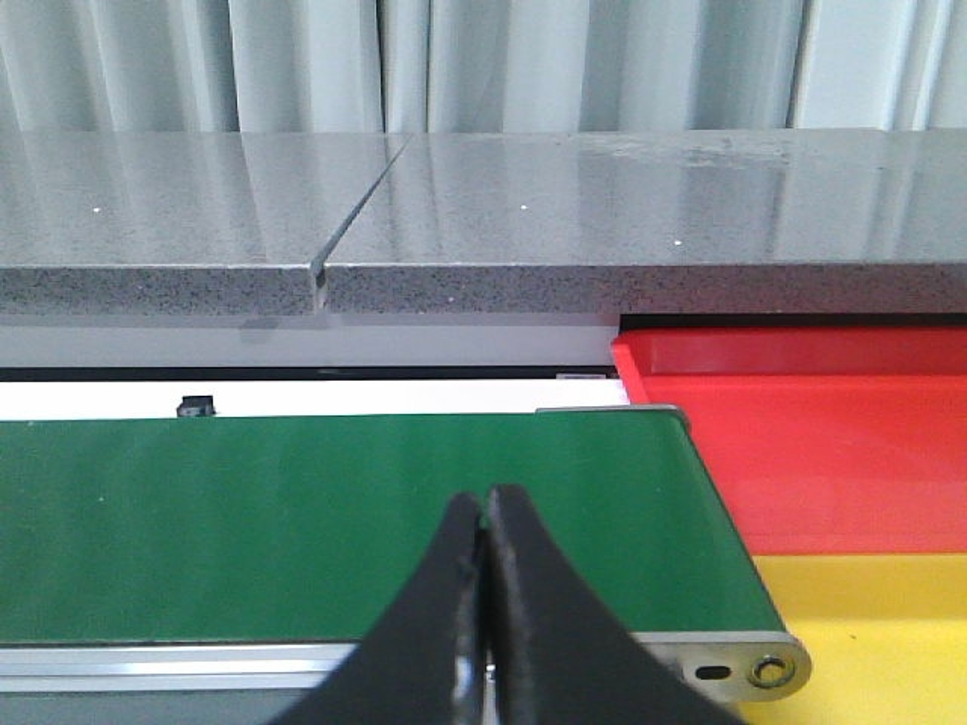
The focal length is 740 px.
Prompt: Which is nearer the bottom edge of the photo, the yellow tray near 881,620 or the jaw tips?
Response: The yellow tray near 881,620

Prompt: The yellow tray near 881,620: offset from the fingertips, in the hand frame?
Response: Right by 17.5 cm, down by 15.8 cm, forward by 16.5 cm

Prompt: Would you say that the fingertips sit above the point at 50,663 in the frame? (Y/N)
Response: Y

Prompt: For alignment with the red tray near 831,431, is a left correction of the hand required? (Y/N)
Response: N

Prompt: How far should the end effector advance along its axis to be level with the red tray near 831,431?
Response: About 33.3 cm

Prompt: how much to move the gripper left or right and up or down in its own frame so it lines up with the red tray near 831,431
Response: Right by 22.7 cm, down by 15.1 cm

